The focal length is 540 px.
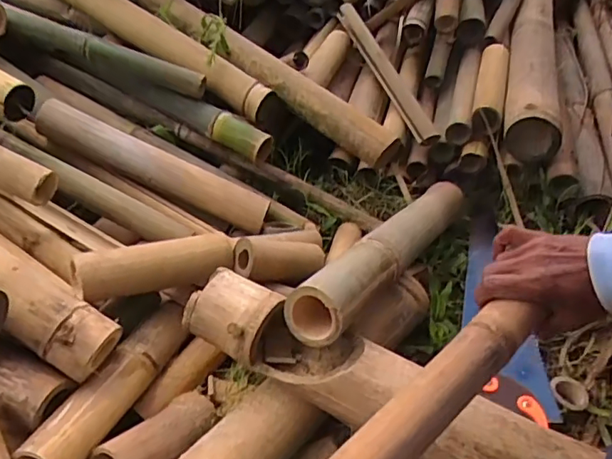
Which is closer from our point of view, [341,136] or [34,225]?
[34,225]

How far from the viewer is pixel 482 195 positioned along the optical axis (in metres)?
1.021

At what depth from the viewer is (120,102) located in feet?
3.242

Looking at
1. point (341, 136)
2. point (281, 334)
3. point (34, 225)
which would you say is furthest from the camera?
point (341, 136)

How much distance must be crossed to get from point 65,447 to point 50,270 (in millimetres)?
259

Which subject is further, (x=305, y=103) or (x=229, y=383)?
(x=305, y=103)

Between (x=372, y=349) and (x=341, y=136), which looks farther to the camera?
(x=341, y=136)

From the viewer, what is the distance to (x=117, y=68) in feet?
3.106

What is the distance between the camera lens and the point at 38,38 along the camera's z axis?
953 millimetres

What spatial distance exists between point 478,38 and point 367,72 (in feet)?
0.870

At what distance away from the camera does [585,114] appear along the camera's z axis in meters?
1.090

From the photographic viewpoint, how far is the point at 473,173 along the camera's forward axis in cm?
98.6

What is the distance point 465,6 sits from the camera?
1117 millimetres

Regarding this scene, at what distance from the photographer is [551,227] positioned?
93.4cm

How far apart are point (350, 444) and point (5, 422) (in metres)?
0.421

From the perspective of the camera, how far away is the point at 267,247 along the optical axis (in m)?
0.740

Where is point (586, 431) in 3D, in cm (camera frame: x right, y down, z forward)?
(35.7, 25.7, 69.4)

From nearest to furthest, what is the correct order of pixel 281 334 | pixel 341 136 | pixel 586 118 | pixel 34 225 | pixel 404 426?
pixel 404 426
pixel 281 334
pixel 34 225
pixel 341 136
pixel 586 118

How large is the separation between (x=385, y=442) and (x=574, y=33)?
46.81 inches

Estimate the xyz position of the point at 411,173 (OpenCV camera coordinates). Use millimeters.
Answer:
(196, -104, 1009)

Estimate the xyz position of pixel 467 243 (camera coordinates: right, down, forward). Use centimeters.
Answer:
(27.6, 2.4, 93.3)

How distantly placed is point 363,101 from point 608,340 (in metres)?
0.603

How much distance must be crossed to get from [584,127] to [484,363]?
778 millimetres
